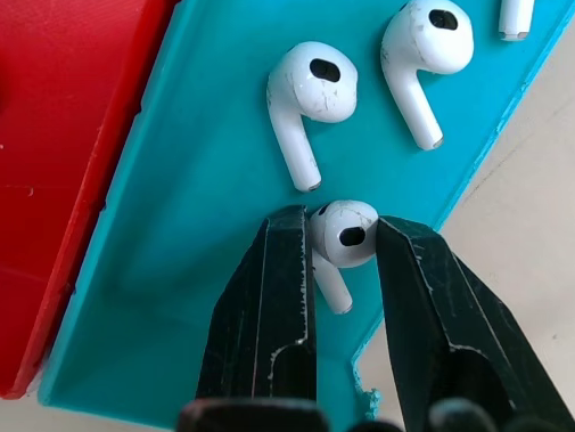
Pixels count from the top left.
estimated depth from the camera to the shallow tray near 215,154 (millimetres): 100
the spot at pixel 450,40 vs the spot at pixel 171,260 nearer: spot at pixel 450,40
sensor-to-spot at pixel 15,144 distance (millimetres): 101
